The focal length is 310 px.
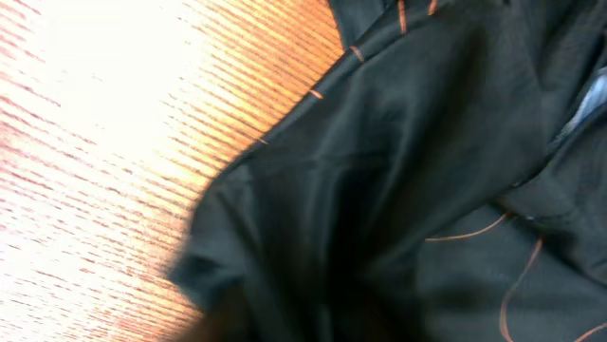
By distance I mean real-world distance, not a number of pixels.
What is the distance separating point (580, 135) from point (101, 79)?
16.9 centimetres

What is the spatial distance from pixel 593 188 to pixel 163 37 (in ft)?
0.544

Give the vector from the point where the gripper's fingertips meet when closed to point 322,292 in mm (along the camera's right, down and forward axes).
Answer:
(7, 6, 6)

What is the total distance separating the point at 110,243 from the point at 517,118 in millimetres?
146

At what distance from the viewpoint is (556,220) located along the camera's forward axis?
4.73 inches

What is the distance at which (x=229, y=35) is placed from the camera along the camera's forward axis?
9.5cm

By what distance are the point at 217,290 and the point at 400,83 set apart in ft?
0.295

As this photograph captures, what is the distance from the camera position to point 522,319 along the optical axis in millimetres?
122

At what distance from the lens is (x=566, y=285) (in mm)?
124

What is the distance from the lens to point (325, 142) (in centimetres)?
9.9

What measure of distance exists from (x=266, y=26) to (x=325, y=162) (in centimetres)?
4.7

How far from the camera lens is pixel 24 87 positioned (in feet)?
0.283

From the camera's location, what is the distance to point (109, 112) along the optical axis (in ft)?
0.297

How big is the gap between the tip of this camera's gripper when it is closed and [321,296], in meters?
0.011

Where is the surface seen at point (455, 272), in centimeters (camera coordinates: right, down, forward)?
(5.7, 3.7, 11.4)

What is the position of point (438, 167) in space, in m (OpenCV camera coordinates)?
(0.047, -0.001, 0.109)

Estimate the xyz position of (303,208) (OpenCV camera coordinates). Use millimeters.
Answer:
(0, 12, 100)

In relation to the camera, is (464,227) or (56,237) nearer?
(56,237)

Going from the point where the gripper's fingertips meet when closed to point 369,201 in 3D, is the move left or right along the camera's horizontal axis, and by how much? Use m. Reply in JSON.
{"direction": "right", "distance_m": 0.023}

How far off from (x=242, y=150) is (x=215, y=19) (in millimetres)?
41

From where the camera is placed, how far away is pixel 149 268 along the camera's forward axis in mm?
96

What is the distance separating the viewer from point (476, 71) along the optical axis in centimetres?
10.8

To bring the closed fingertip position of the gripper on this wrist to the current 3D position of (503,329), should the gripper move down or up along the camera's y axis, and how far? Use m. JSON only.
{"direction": "down", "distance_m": 0.029}
